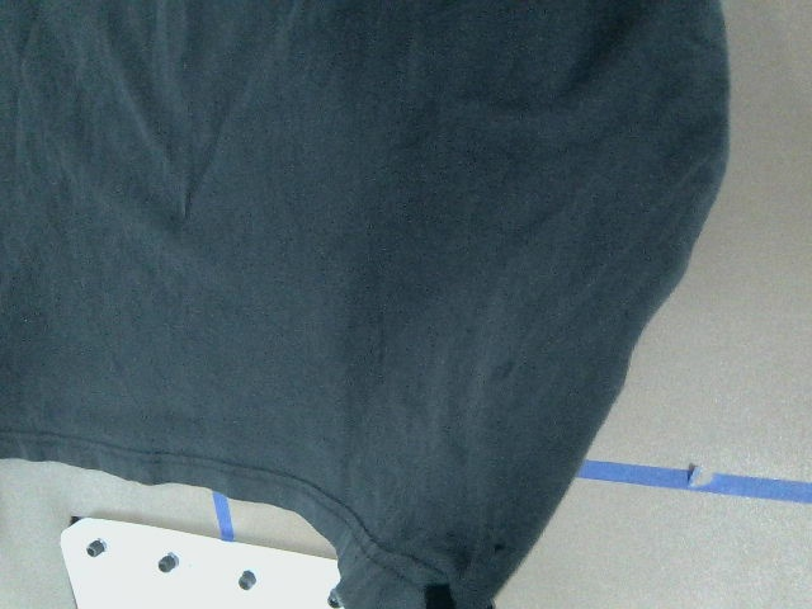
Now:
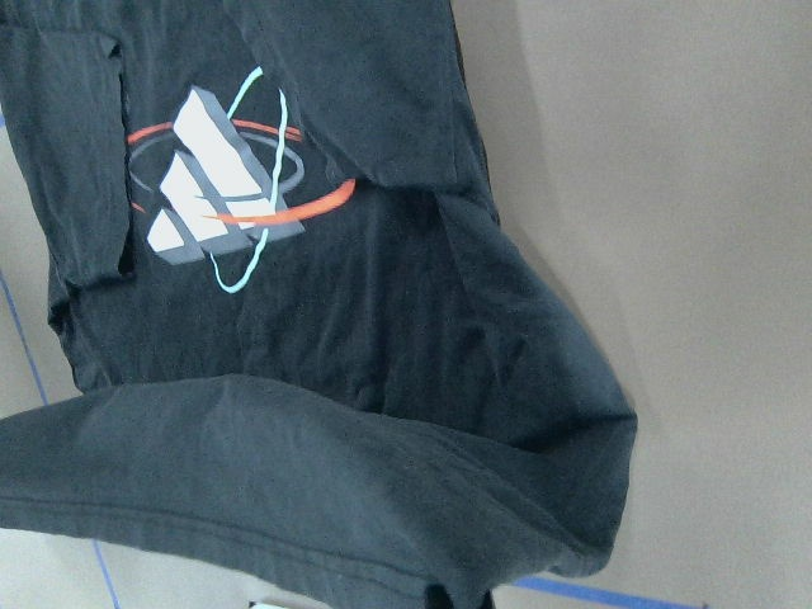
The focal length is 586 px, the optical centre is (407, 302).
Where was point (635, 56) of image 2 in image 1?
out of view
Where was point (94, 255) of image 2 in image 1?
out of view
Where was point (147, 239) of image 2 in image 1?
out of view
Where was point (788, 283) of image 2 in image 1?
out of view
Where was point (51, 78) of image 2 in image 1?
out of view
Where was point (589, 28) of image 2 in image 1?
out of view
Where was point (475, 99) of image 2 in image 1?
out of view
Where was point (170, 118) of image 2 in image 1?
out of view
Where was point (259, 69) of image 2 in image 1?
out of view
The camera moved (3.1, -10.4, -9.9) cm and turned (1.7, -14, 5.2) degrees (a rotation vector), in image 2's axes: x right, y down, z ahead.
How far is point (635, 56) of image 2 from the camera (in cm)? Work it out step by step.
In image 1: out of view, so can't triangulate
Depth ~ 26.2 cm
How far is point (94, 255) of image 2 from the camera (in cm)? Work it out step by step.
In image 1: out of view, so can't triangulate
Depth ~ 51.5 cm
